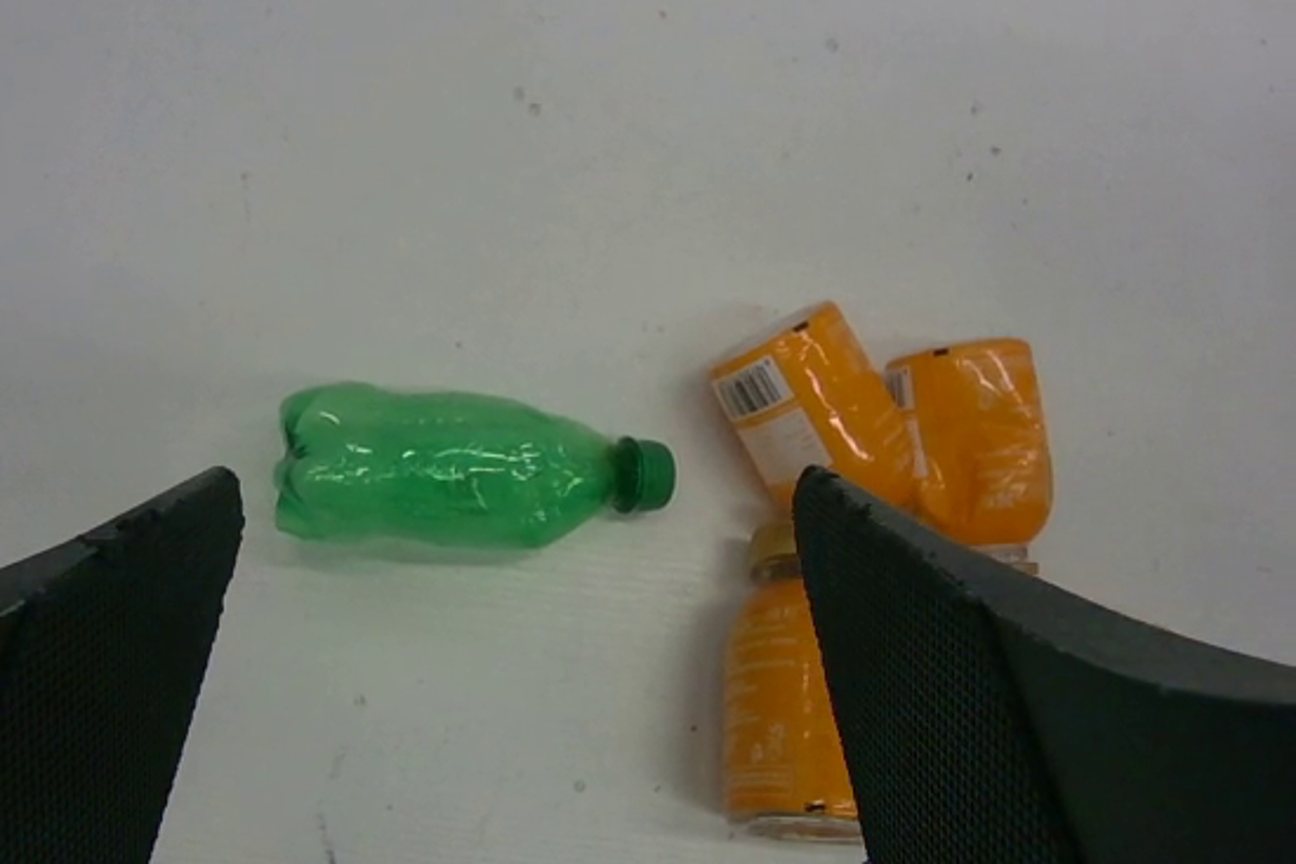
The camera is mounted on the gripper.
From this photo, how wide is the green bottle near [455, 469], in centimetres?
Maybe 5.7 centimetres.
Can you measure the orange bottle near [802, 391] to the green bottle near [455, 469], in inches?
Straight line: 5.6 inches.
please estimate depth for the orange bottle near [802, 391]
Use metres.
It's about 0.372 metres away.
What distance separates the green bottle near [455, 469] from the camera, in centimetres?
The green bottle near [455, 469] sits about 34.5 centimetres away.
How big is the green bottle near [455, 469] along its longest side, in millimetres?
It's 155 millimetres long.
